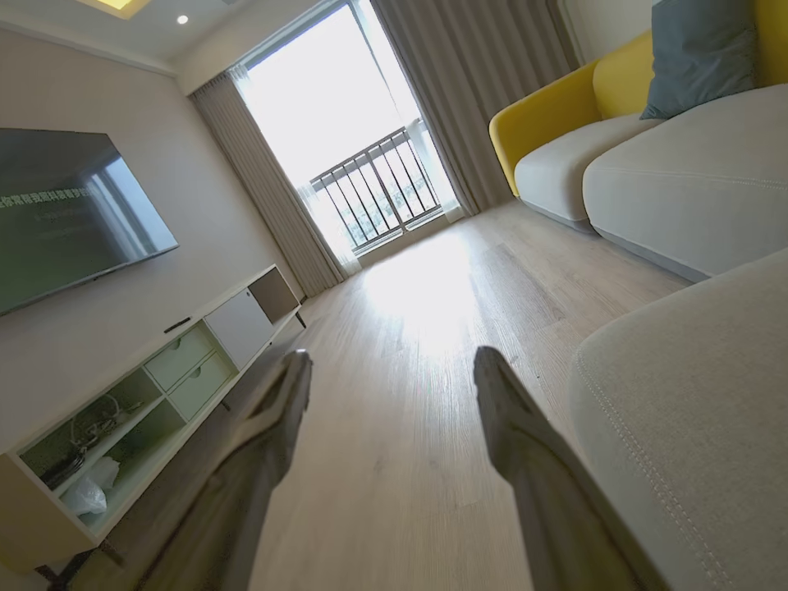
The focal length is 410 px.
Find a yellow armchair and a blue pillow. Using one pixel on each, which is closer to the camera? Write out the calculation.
Yellow armchair: at (556, 109), depth ~ 233.2 cm
Blue pillow: at (705, 38), depth ~ 118.0 cm
Depths: 118.0 < 233.2
Answer: blue pillow
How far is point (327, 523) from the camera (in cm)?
94.8
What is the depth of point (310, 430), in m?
1.399
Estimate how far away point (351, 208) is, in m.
3.621
